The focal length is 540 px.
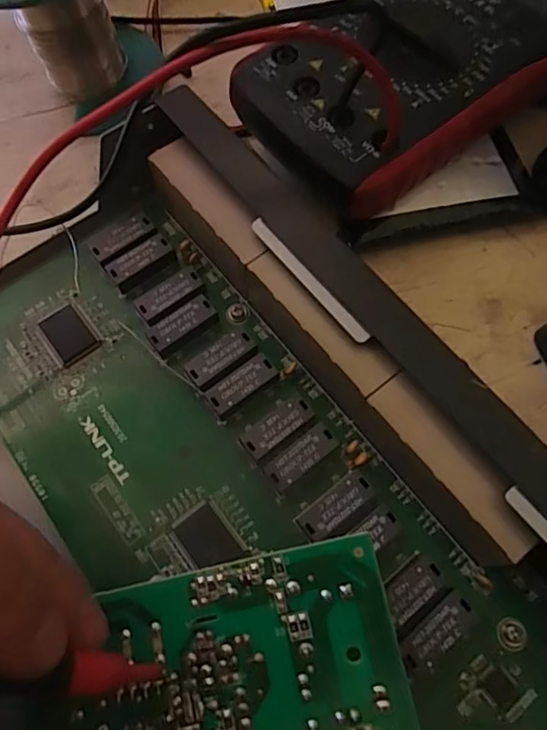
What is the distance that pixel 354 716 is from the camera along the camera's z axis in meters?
0.128

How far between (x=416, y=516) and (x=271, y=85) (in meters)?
0.161

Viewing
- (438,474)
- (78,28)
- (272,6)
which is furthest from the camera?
(272,6)

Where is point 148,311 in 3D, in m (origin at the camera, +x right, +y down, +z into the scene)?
(-0.045, -0.019, 0.191)

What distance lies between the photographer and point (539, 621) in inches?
6.51

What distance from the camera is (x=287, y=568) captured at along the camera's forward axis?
138mm

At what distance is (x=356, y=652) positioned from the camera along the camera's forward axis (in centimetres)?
13.2

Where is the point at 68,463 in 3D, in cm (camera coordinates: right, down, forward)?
(-6.7, 3.2, 18.0)

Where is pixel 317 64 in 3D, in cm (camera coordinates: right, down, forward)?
(1.7, -11.4, 20.1)

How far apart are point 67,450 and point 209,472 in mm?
48

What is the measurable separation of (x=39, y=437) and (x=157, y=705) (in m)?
0.090

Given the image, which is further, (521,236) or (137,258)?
(521,236)

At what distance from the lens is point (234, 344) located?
7.39 inches

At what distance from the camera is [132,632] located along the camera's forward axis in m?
0.140

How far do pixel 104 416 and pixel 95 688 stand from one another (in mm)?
85

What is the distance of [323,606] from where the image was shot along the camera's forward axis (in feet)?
0.444

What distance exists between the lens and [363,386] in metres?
0.164

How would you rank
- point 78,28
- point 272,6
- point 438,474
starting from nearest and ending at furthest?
1. point 438,474
2. point 78,28
3. point 272,6

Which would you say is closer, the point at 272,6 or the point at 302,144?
the point at 302,144

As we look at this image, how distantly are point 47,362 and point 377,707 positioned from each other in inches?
5.79

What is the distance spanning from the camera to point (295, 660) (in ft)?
0.437

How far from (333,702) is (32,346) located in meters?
0.147

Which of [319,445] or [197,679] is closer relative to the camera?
[197,679]
